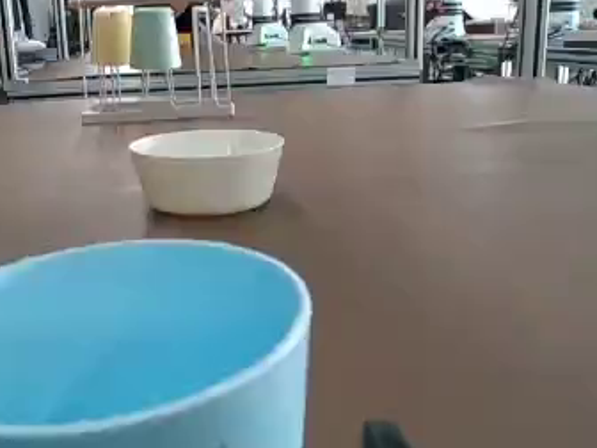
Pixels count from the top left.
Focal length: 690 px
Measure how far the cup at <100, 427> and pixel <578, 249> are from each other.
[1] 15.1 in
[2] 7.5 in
1
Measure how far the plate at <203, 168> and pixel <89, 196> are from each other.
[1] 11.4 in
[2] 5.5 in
2
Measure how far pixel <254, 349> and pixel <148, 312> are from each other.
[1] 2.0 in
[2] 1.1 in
2
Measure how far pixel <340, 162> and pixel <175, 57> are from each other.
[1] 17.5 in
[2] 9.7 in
1
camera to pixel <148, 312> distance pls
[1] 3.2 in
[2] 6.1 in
2
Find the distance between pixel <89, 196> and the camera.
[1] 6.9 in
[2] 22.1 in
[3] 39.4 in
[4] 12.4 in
2
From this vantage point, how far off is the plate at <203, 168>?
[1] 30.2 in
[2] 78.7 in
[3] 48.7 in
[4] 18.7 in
4
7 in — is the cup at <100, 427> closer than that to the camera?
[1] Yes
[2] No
1
